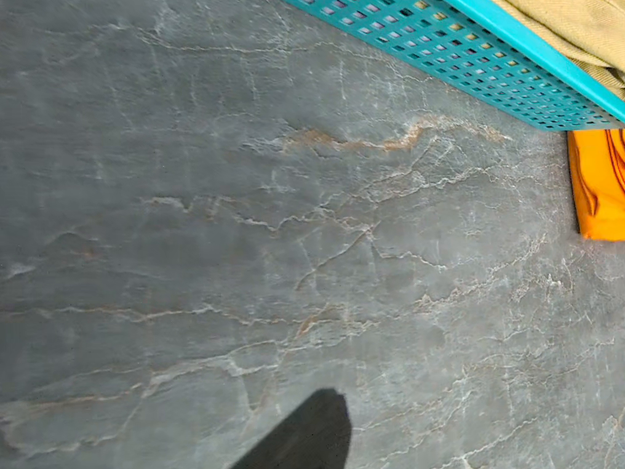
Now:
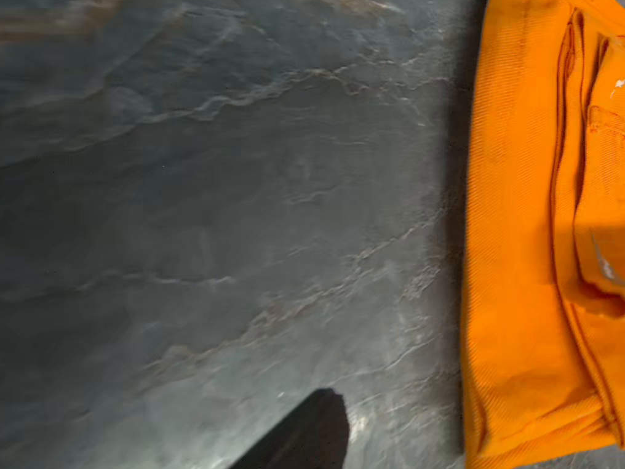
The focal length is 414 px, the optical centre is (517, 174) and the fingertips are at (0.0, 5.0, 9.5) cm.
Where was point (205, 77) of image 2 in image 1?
[441, 169]
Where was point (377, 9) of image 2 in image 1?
[502, 139]
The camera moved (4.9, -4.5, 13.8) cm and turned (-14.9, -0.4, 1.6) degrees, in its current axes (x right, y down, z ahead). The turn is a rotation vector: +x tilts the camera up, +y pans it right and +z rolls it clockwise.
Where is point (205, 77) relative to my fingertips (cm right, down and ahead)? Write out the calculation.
In image 1: (441, 169)
Lens distortion: small
Corrected for the turn = (441, 169) rotated by (14.9, 0.4, -1.6) degrees = (440, 61)
Parallax in x = 440 - 205 = 235 px
Pixels from centre = 440 - 517 = -77 px
Depth = (focal length * move right - pixels from centre * move ahead) / parallax = (414 * 4.9 - (-77) * 13.8) / 235 = (2028.6 - (-1062.6)) / 235 = 3091.2 / 235 = 13.2 cm
Right of the camera ~ -10.0 cm
Down from the camera ~ -2.9 cm
From the fingertips = (right, down, depth) - fingertips = (-10.0, -2.9, 13.2) - (0.0, 5.0, 9.5) = (-10.0, -7.9, 3.7) cm
Between the fingers? no
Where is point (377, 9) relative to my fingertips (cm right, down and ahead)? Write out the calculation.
In image 1: (502, 139)
Lens distortion: small
Corrected for the turn = (502, 139) rotated by (14.9, 0.4, -1.6) degrees = (502, 26)
Parallax in x = 502 - 377 = 125 px
Pixels from centre = 502 - 517 = -15 px
Depth = (focal length * move right - pixels from centre * move ahead) / parallax = (414 * 4.9 - (-15) * 13.8) / 125 = (2028.6 - (-207)) / 125 = 2235.6 / 125 = 17.9 cm
Right of the camera ~ -6.1 cm
Down from the camera ~ -6.7 cm
From the fingertips = (right, down, depth) - fingertips = (-6.1, -6.7, 17.9) - (0.0, 5.0, 9.5) = (-6.1, -11.7, 8.4) cm
Between the fingers? no
